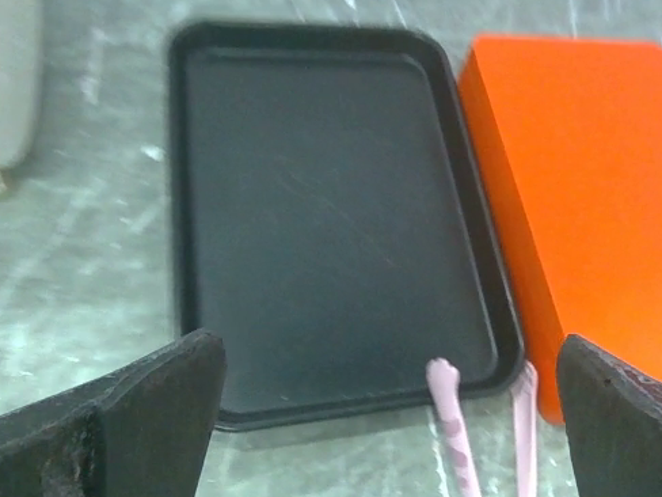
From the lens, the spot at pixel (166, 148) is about 47.8 cm away.
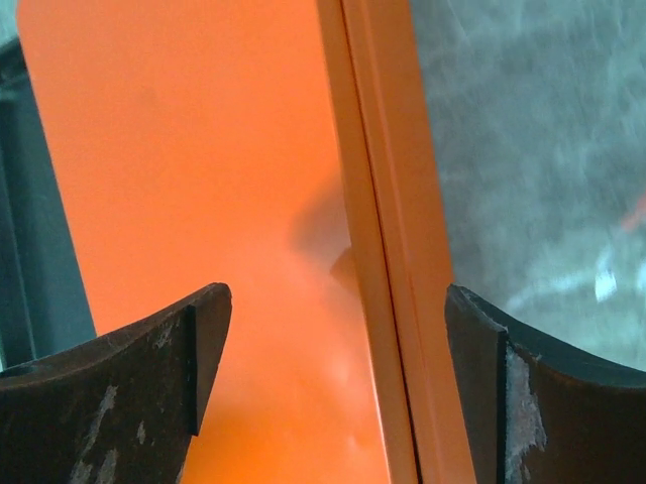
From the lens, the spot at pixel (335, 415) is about 17.8 cm away.
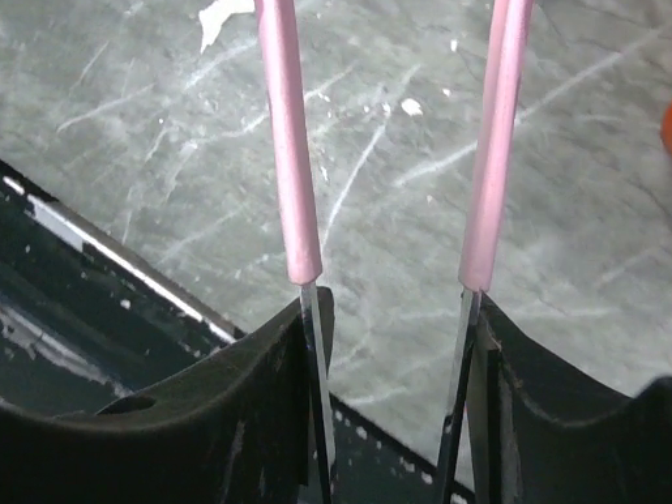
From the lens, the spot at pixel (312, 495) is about 30.0 cm away.
